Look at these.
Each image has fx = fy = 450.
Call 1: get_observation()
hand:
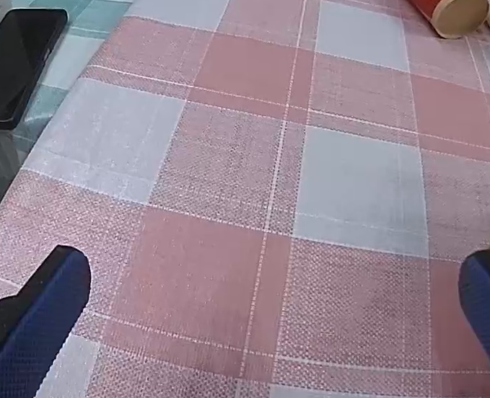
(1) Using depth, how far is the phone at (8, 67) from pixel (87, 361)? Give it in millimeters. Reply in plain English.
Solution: 316 millimeters or so.
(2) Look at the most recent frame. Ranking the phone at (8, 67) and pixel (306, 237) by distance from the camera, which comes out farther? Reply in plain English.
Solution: It's the phone at (8, 67).
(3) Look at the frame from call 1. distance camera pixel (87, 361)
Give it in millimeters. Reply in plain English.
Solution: About 173 millimeters from the camera.
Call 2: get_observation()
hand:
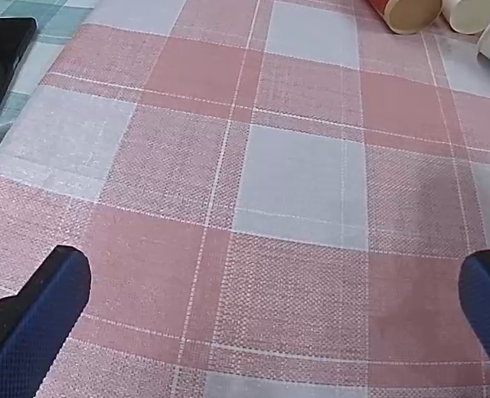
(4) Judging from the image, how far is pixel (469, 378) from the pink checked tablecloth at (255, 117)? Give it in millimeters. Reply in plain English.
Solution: Estimated: 196 millimeters.
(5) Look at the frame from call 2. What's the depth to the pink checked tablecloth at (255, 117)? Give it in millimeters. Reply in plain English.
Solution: I'd estimate 274 millimeters.
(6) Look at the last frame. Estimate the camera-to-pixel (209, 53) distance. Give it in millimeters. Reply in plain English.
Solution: I'd estimate 304 millimeters.
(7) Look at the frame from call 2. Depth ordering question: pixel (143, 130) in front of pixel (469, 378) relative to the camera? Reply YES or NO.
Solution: NO
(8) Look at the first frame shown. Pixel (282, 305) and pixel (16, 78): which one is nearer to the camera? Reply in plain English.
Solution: Should be pixel (282, 305).
